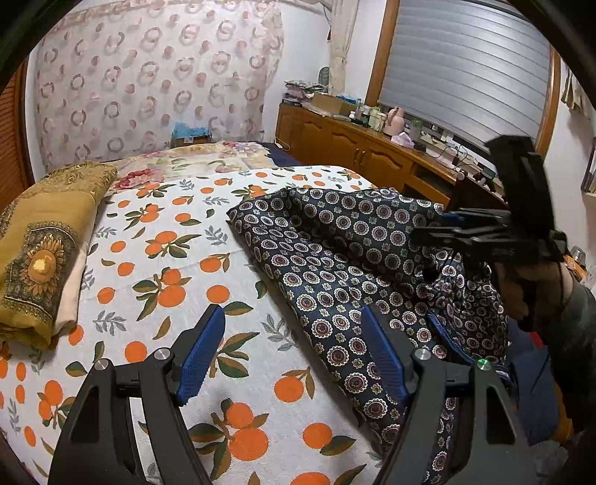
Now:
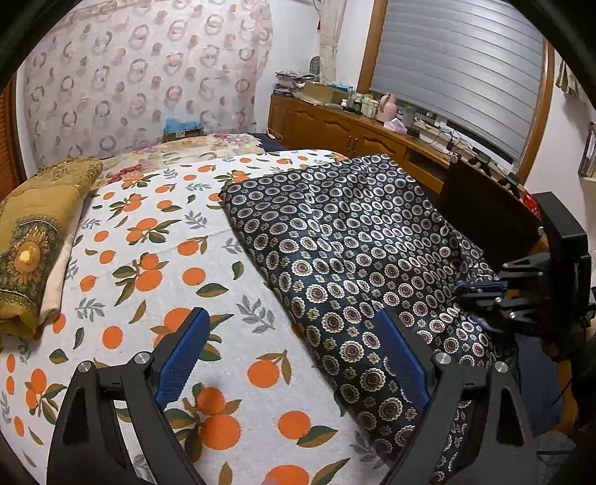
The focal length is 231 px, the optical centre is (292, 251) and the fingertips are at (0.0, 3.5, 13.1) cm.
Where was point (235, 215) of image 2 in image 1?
[252, 231]
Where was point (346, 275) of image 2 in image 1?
[355, 300]
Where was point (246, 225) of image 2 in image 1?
[263, 242]
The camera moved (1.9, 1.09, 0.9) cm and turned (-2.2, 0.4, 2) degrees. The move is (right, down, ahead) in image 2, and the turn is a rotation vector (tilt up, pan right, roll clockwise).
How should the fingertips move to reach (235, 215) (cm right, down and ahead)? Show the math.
In image 1: (252, 231)
Lens distortion: too large to triangulate
Estimated depth ≈ 22.8 cm
Right of the camera ≈ -5.8 cm
Down from the camera ≈ -3.6 cm
Offset = (right, down, depth) − fingertips = (-5.8, -3.6, 22.8) − (0.0, 3.5, 13.1) = (-5.8, -7.1, 9.7) cm
Is that point where the fingertips would close? no
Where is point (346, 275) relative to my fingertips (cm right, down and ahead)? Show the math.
In image 1: (355, 300)
Lens distortion: too large to triangulate
Estimated depth ≈ 19.4 cm
Right of the camera = (x − centre x) × depth ÷ focal length = (346 − 292) × 19.4 ÷ 231 = 4.5 cm
Down from the camera = (y − centre y) × depth ÷ focal length = (275 − 251) × 19.4 ÷ 231 = 2.0 cm
Offset = (right, down, depth) − fingertips = (4.5, 2.0, 19.4) − (0.0, 3.5, 13.1) = (4.5, -1.5, 6.3) cm
Is that point where the fingertips would close? no
